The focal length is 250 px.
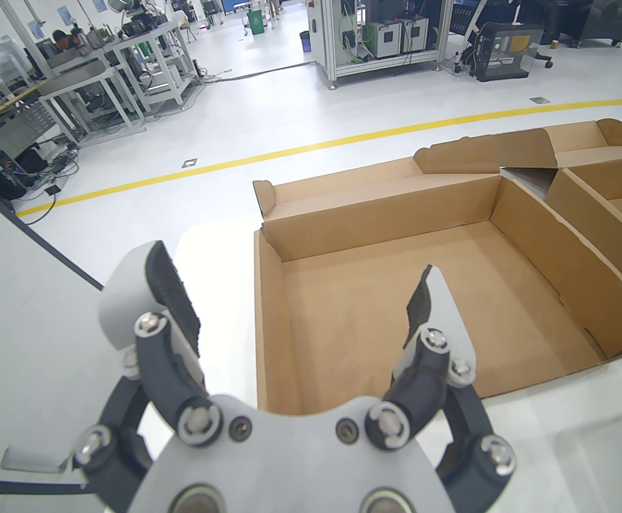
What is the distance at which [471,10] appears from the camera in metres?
2.338

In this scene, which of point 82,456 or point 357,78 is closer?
point 82,456

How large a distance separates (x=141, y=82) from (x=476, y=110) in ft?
12.433

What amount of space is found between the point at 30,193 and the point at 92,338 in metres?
3.347

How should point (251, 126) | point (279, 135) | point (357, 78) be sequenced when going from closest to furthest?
point (279, 135), point (251, 126), point (357, 78)

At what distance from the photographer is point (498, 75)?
241.5 cm

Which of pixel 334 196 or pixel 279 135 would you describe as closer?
pixel 334 196

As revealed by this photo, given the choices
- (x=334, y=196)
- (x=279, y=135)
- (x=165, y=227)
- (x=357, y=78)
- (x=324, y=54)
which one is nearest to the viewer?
(x=334, y=196)

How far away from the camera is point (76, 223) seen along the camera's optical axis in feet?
6.068

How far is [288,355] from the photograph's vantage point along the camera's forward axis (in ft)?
0.827

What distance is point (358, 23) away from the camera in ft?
8.714

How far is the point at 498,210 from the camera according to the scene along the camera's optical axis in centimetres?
33.7

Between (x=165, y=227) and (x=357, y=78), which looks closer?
(x=165, y=227)

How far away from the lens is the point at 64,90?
246.5cm

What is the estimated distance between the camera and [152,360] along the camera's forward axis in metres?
0.071

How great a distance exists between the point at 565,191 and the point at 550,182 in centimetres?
8.1

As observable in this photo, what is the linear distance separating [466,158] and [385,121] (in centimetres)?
207.3

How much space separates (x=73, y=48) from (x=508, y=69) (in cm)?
513.5

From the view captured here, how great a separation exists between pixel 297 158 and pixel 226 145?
31.56 inches

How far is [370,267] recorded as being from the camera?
0.333 m

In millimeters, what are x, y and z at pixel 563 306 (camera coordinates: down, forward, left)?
(53, 264, -267)

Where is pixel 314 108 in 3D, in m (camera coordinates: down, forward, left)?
(-1.515, 2.533, -0.042)

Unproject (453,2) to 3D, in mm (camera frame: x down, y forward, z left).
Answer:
(-2515, 2329, -1427)
